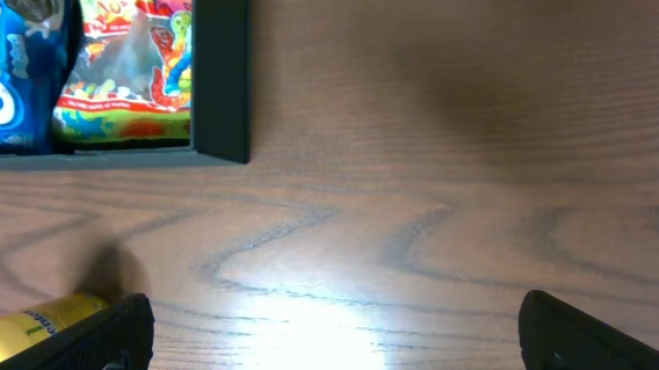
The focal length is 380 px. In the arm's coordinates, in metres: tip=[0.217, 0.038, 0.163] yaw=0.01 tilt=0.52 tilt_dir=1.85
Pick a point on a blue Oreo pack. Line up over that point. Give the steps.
Blue Oreo pack: pixel (27, 62)
Where the gripper would land: (368, 251)
Offset right in the image ≈ -0.237 m
Offset up in the image ≈ 0.133 m
Image right, in the arm's axes = (cos(yaw), sin(yaw)) = (cos(0.01), sin(0.01)) = (1.000, 0.010)
Image up, in the arm's axes = (-sin(yaw), cos(yaw)) = (-0.010, 1.000)
Move = offset right * image right + offset up * image up = -0.237 * (1.000, 0.010) + 0.133 * (-0.010, 1.000) = (-0.238, 0.131) m
New position = tip + move = (0.217, 0.038) + (-0.238, 0.131) = (-0.021, 0.169) m
Length of the move = sqrt((-0.238)^2 + 0.131^2) = 0.272 m
Lined up already (within 0.02 m)? 0.272 >= 0.02, so no
